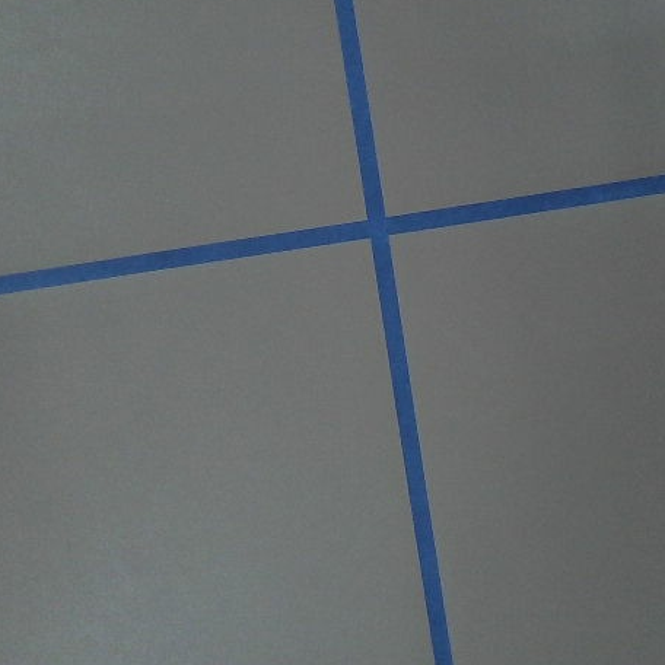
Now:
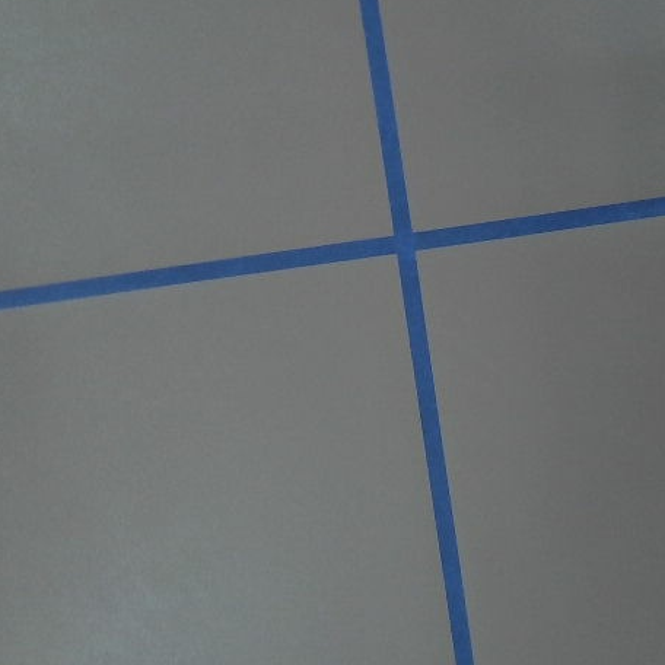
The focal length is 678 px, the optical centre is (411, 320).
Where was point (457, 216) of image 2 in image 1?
[429, 200]
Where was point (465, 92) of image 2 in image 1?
[437, 78]
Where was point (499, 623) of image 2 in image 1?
[476, 604]
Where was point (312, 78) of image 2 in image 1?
[285, 65]
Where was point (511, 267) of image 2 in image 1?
[483, 251]
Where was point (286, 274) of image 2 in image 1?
[261, 260]
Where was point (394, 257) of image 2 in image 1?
[368, 241]
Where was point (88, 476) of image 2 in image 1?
[66, 461]
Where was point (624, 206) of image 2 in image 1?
[595, 189]
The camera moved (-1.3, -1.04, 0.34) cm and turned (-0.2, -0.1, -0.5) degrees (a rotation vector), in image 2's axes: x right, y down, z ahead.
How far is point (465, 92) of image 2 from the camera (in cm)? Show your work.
Match in image 1: (437, 78)
Lens distortion: small
Without the rotation = (437, 78) rotated by (0.2, 0.1, 0.5) degrees = (440, 76)
Disparity in x = 440 - 465 = -25 px
Pixels from centre = 440 - 411 = 29 px
Depth = (focal length * move right - pixels from centre * move ahead) / disparity = (678 * (-1.3) - 29 * 0.34) / (-25) = (-881.4 - 9.86) / (-25) = -891.26 / (-25) = 35.7 cm
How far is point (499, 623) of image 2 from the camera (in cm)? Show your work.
Match in image 1: (476, 604)
Lens distortion: small
Without the rotation = (476, 604) rotated by (0.2, 0.1, 0.5) degrees = (475, 602)
Disparity in x = 475 - 499 = -24 px
Pixels from centre = 475 - 411 = 64 px
Depth = (focal length * move right - pixels from centre * move ahead) / disparity = (678 * (-1.3) - 64 * 0.34) / (-24) = (-881.4 - 21.76) / (-24) = -903.16 / (-24) = 37.6 cm
